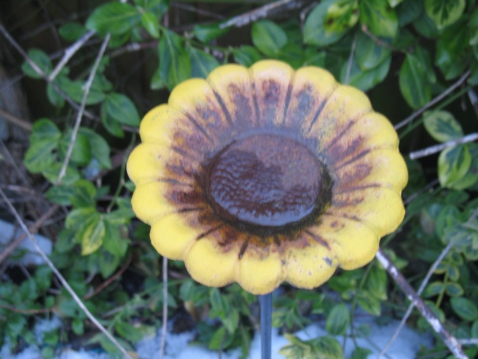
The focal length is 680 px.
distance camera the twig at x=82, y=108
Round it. about 54cm
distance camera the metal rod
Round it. about 45cm
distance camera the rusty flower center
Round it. about 42cm
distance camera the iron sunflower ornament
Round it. about 42cm
